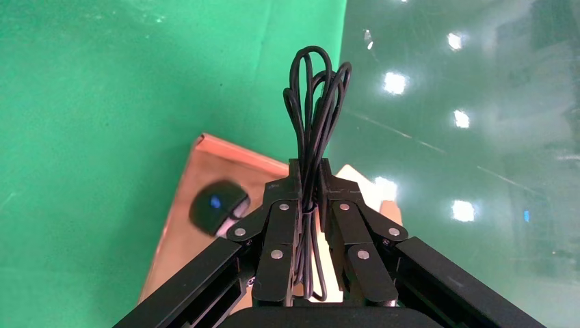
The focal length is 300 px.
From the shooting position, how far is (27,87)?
30.8 centimetres

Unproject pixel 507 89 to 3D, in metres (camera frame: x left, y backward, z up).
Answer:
(-0.660, -0.903, 0.237)

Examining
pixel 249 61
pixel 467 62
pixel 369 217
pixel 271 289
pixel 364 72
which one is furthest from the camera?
pixel 467 62

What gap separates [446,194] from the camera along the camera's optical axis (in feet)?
2.129

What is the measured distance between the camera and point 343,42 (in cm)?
56.5

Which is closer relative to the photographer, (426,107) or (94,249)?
(94,249)

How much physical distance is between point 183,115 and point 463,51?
0.773 m

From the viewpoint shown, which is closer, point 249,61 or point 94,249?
point 94,249

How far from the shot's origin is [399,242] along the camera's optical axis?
9.7 cm

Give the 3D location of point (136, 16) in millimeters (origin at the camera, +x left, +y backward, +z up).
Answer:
(202, -385, 197)

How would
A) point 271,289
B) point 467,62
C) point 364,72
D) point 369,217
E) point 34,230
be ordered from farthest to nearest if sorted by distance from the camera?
point 467,62
point 364,72
point 34,230
point 369,217
point 271,289

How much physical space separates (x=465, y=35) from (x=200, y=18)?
745 millimetres

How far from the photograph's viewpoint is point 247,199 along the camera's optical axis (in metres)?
0.382

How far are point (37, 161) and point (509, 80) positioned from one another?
1157 millimetres

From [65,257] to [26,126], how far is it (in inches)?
5.48

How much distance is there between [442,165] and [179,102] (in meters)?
0.555

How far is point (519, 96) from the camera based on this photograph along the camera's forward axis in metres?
0.937

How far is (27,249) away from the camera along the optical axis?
280 millimetres

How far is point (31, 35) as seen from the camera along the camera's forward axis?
0.322m

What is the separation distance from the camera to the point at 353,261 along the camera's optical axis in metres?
0.087

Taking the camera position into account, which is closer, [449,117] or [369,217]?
[369,217]

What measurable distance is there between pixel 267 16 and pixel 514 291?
2.749 ft

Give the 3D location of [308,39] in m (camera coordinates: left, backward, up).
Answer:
(-0.030, -0.524, 0.224)
